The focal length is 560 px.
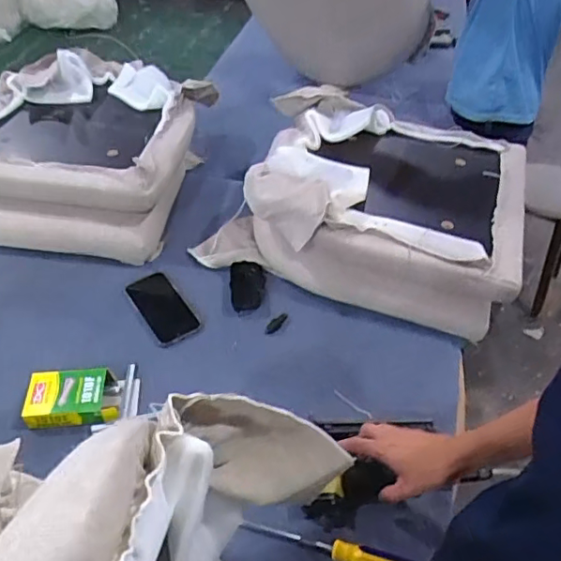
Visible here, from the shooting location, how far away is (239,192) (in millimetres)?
1185

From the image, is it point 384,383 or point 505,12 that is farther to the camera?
point 505,12

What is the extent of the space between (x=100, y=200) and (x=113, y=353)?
0.286 metres

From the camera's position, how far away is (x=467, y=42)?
1.295m

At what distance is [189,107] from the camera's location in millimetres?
1173

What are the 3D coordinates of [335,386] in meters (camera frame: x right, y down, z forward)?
(0.085, 0.164, 0.868)

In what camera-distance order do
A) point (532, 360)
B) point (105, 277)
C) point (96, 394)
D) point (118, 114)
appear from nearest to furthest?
1. point (96, 394)
2. point (105, 277)
3. point (118, 114)
4. point (532, 360)

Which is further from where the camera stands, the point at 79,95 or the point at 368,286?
the point at 79,95

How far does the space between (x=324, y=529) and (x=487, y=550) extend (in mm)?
390

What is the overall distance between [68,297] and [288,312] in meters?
0.395

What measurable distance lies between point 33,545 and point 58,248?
878 millimetres

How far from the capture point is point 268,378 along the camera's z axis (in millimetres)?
873

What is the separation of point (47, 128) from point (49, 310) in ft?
1.322

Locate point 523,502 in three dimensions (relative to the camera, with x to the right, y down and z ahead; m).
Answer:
(0.142, 0.129, 0.326)

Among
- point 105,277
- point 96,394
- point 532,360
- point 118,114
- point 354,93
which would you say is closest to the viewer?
point 96,394

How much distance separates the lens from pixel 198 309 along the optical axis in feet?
3.153

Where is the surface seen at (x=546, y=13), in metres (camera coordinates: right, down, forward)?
(0.568, -0.570, 1.196)

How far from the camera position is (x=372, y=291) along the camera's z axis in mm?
931

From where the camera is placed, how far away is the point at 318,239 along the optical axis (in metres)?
0.889

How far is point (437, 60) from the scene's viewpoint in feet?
5.356

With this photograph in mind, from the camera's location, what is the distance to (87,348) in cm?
91.4

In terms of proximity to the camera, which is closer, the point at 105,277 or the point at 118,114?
the point at 105,277

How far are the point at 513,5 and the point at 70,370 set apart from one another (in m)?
1.145
